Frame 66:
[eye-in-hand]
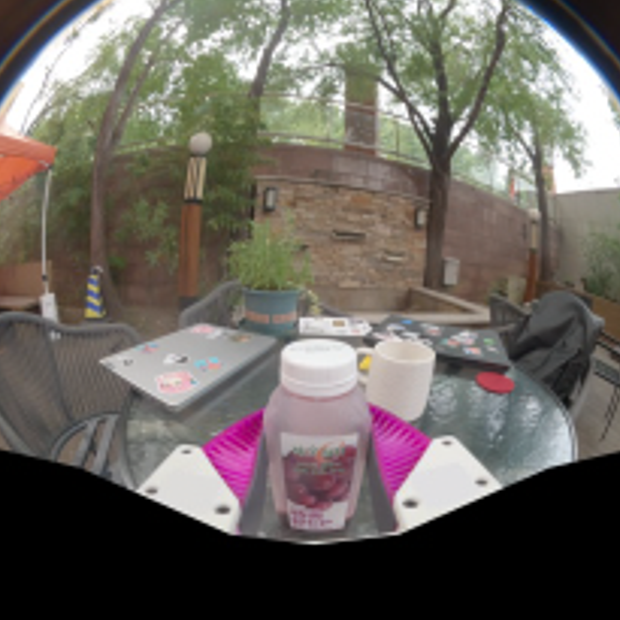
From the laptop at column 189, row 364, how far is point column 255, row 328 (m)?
around 0.24 m
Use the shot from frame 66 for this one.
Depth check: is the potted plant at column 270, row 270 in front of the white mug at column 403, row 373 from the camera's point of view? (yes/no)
no
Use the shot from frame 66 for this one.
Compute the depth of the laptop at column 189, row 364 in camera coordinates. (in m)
around 0.41 m
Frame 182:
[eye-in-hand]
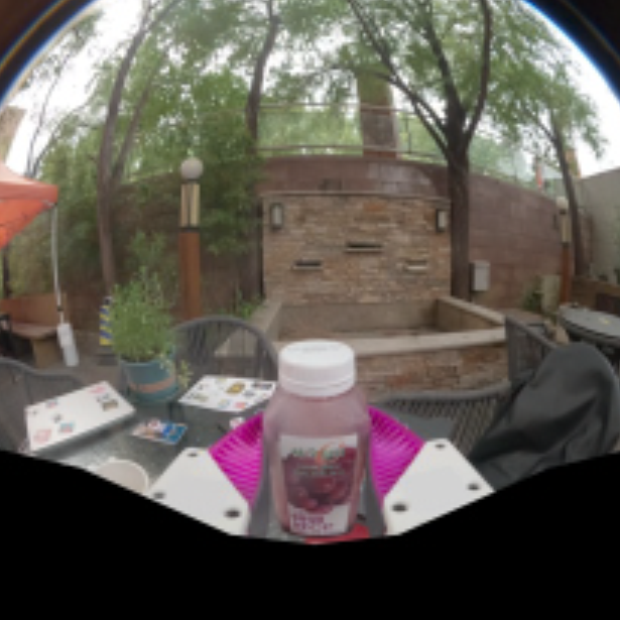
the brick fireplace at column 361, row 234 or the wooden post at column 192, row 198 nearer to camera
the wooden post
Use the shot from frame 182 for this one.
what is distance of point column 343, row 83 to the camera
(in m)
around 2.76 m
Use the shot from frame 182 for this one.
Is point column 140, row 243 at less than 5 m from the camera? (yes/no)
yes
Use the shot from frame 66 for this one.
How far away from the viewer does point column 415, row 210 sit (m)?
around 3.60 m
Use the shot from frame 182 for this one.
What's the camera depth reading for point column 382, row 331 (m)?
around 3.45 m
